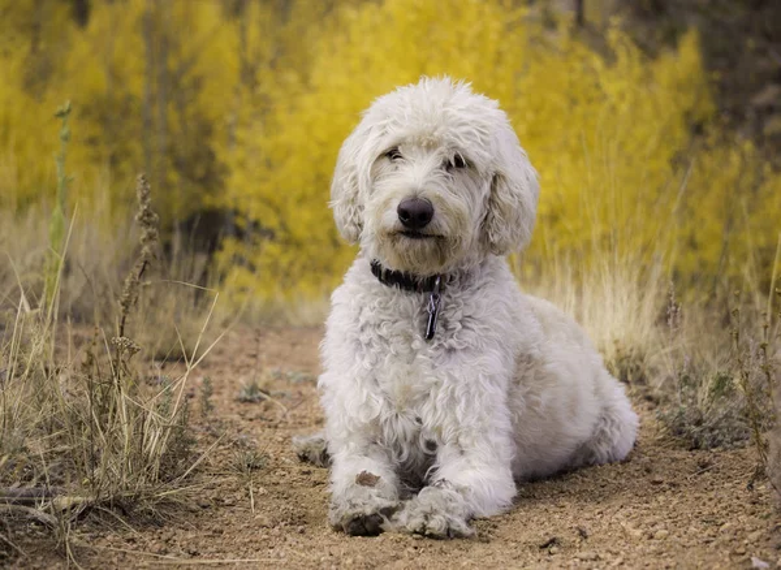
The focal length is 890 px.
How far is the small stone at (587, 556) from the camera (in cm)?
339.8
